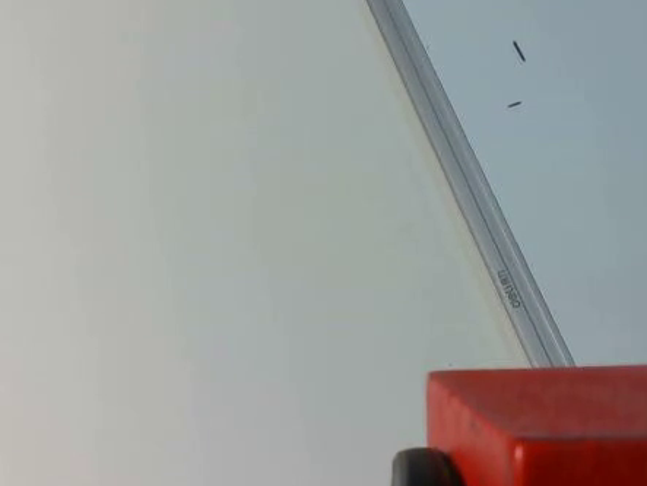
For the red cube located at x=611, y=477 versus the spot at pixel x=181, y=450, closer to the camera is the red cube located at x=611, y=477.
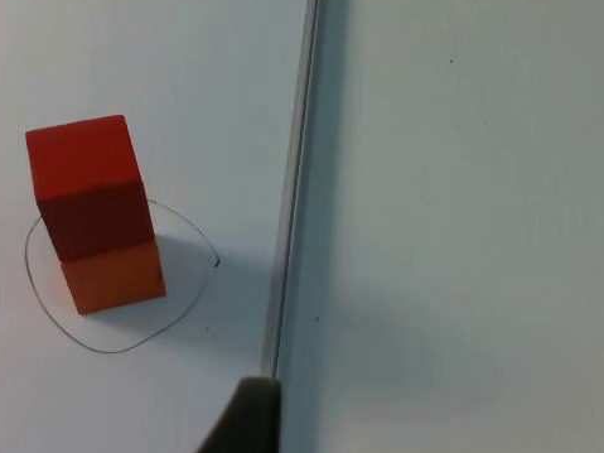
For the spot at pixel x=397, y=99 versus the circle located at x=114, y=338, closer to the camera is the circle located at x=114, y=338.
